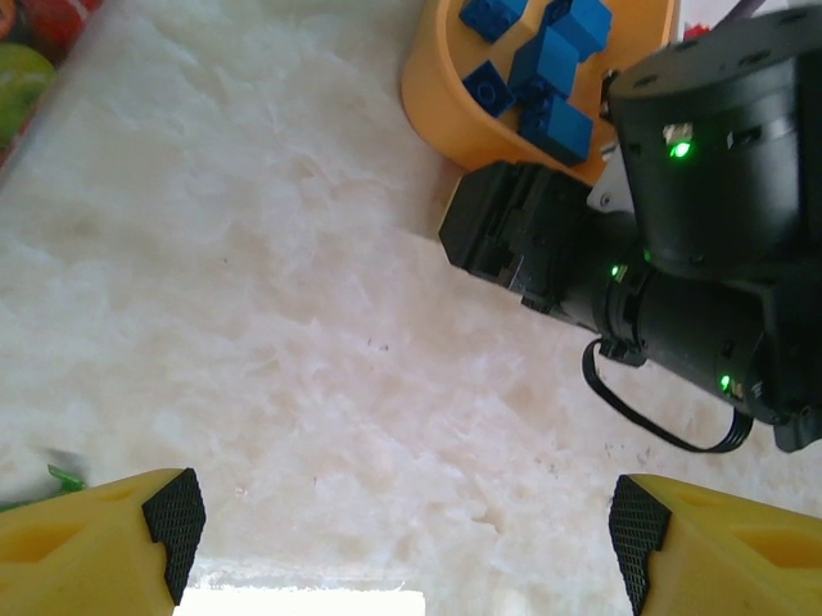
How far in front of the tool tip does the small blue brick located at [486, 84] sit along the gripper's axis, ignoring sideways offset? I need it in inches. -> The small blue brick located at [486, 84]: 10.9in.
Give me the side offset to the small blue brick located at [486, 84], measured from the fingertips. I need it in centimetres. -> Probably 4.9cm right.
